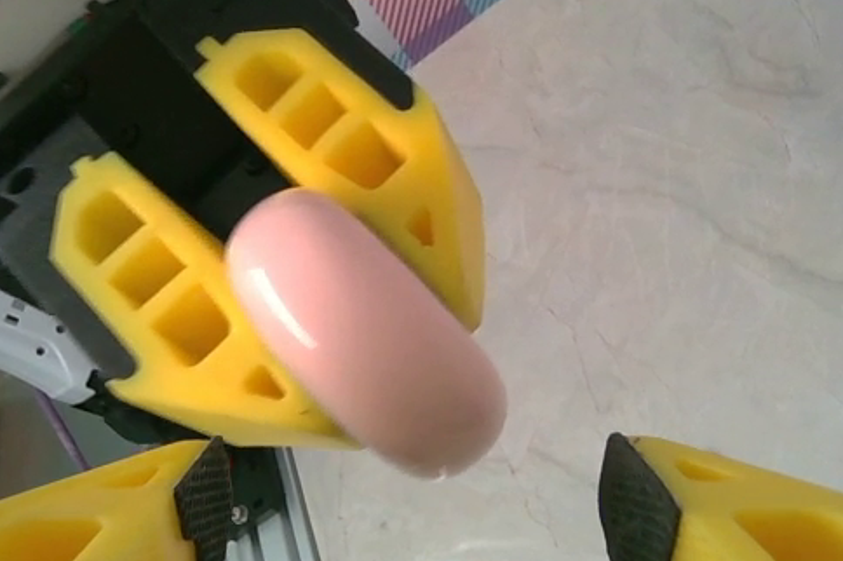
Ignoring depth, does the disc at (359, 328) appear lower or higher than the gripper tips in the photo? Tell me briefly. The disc at (359, 328) is higher in the photo.
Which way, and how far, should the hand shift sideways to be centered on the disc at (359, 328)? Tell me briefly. 7 millimetres to the left to line up with the disc at (359, 328).
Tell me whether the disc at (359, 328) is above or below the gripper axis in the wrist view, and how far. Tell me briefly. About 22 millimetres up.
